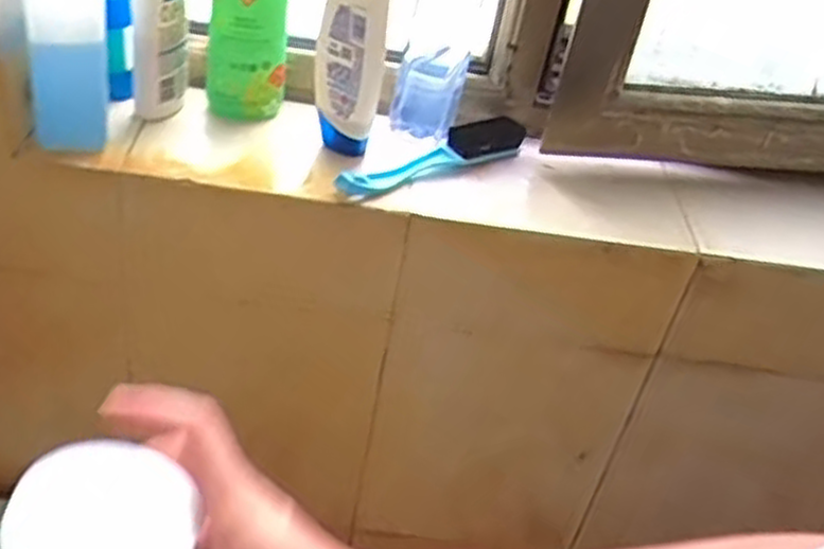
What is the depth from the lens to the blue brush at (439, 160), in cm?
78.1
